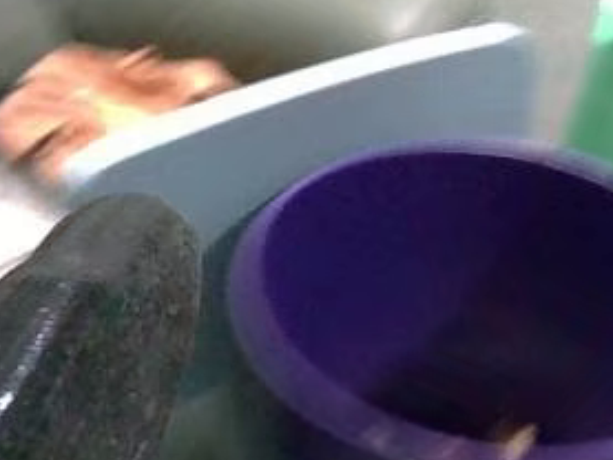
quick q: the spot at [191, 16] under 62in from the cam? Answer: Yep
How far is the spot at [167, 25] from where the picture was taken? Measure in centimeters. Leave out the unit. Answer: 101.5
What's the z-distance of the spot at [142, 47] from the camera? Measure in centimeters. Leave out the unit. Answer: 104.3
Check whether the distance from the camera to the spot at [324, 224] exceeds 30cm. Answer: Yep
